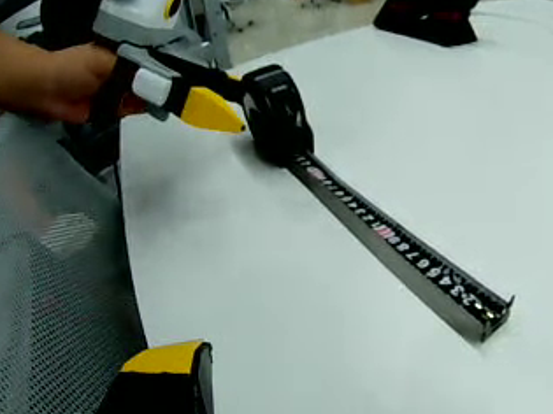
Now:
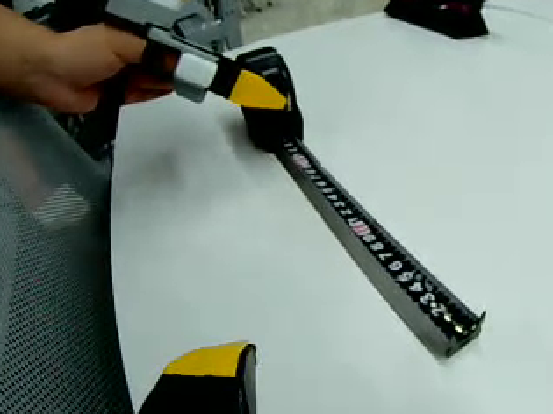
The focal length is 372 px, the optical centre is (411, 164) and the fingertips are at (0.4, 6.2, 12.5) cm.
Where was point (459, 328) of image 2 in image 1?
[490, 314]
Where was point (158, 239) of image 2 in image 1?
[180, 256]
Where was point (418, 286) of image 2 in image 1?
[447, 280]
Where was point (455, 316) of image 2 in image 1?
[485, 303]
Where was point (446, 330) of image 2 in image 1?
[479, 317]
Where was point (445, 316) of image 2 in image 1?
[475, 304]
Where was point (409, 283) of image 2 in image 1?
[439, 277]
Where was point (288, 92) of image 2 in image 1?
[298, 108]
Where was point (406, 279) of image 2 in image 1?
[435, 275]
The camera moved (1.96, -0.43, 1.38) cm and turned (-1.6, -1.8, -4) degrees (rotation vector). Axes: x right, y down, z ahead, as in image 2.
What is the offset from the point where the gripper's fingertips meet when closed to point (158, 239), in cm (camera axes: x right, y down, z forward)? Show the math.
Same point in image 1: (180, 256)
Lens distortion: too large to triangulate
Depth by eye ≈ 23.5 cm
Right of the camera ≈ -19.6 cm
Down from the camera ≈ 5.8 cm
From the fingertips = (right, down, depth) - fingertips = (-19.6, 5.8, 23.5) - (0.4, 6.2, 12.5) = (-20.0, -0.4, 11.0) cm
If I closed now, would that point be between the fingertips? no
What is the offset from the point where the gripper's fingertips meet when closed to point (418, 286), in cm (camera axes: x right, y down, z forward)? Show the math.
Same point in image 1: (447, 280)
Lens distortion: small
Without the rotation = (447, 280) rotated by (1.6, 1.8, 4) degrees = (451, 272)
Parallax in x = 451 - 418 = 33 px
Pixels from centre = 451 - 411 = 40 px
Depth = (focal length × move right - pixels from centre × move ahead) / parallax = (372 × 1.96 - 40 × 1.38) / 33 = (729.12 - 55.2) / 33 = 673.92 / 33 = 20.4 cm
Right of the camera ≈ 0.4 cm
Down from the camera ≈ 7.0 cm
From the fingertips = (right, down, depth) - fingertips = (0.4, 7.0, 20.4) - (0.4, 6.2, 12.5) = (0.0, 0.8, 7.9) cm
If I closed now, would that point be between the fingertips? no
